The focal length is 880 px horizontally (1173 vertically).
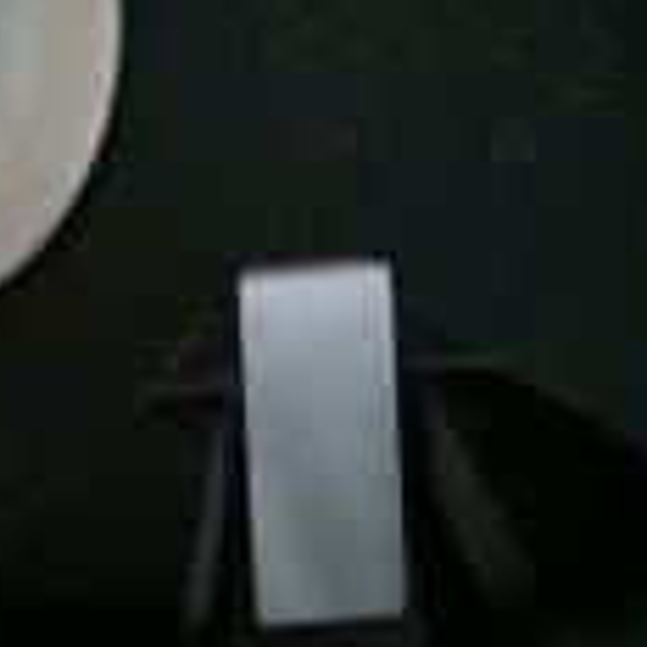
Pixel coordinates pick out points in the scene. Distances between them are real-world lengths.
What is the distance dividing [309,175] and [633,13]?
0.094 meters

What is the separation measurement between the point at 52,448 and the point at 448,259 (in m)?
0.112

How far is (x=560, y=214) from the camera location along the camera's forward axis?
23.6 centimetres

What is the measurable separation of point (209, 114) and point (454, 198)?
0.068 meters

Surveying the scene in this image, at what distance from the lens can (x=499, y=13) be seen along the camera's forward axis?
238 millimetres

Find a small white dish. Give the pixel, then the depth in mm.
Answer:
[2,69], 228 mm

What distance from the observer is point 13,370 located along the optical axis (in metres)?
0.231

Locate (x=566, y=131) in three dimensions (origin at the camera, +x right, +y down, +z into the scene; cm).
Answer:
(6.5, -3.9, 23.7)

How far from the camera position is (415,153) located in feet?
0.773

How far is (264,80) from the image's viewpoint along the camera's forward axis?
235 mm

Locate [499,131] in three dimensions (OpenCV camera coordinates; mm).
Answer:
(47, -39, 236)

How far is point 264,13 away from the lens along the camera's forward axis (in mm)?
236

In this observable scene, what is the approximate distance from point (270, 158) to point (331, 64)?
0.026 m

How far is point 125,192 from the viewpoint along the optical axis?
0.766ft

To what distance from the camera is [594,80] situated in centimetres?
23.8
